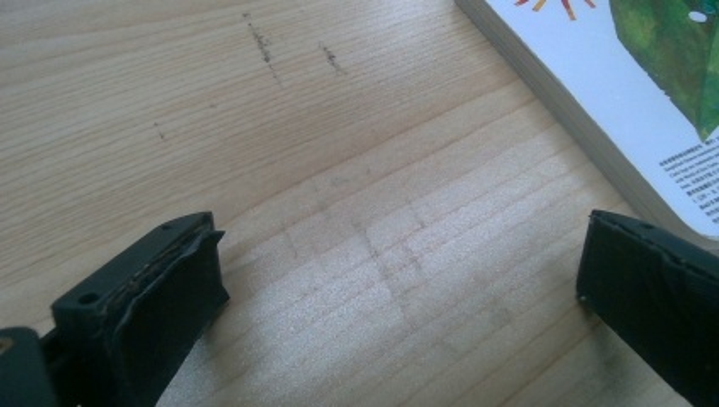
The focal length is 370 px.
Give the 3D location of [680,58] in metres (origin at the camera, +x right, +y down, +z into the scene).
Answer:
(0.102, -0.046, 0.116)

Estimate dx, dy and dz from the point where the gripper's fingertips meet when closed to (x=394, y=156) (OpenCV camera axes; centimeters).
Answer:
(0.1, -2.2, 0.2)

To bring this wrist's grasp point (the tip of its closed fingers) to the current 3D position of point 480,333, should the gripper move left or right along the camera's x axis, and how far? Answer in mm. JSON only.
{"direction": "right", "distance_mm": 21}

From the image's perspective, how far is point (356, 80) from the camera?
0.425 feet

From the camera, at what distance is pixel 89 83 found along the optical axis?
0.13 m

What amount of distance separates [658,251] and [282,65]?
4.77 inches

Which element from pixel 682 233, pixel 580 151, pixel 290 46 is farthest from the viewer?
pixel 290 46

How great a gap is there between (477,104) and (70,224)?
13.2 centimetres

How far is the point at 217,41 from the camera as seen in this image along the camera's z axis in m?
0.14

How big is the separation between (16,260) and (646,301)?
0.501ft

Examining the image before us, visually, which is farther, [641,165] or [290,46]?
[290,46]

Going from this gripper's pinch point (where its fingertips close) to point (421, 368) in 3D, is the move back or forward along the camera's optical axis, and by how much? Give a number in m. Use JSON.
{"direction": "back", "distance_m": 0.025}

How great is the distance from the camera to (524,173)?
0.11 metres

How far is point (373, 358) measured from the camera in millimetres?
90

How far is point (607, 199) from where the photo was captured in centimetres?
10.8

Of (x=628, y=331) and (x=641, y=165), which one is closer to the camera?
(x=628, y=331)

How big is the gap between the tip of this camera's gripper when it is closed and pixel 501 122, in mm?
51

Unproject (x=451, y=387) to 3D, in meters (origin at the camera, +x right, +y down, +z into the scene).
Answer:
(0.022, 0.044, 0.087)

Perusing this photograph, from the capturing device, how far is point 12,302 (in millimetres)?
97

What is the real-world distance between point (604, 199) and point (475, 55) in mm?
67

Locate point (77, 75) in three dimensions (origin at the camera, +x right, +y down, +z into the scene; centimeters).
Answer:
(-10.2, -4.6, 13.2)

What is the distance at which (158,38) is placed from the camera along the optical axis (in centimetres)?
14.0

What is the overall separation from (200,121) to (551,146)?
0.377 ft

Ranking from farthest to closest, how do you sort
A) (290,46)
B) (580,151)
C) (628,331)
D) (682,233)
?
1. (290,46)
2. (580,151)
3. (682,233)
4. (628,331)

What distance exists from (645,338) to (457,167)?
0.06 m

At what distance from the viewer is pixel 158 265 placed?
0.214 feet
